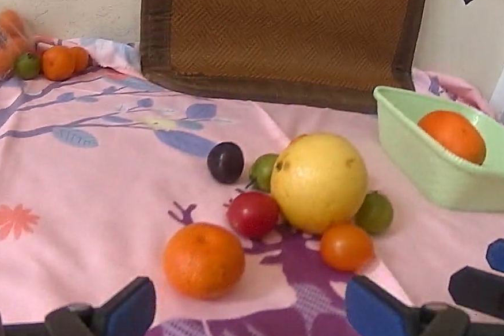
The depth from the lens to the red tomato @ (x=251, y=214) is 254 mm.
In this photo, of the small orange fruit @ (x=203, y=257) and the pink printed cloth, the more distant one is the pink printed cloth.
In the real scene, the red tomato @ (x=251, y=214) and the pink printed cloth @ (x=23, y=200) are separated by 143 mm, point to point.
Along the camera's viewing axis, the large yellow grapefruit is 251 mm out.
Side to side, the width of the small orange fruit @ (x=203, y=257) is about 41 mm.
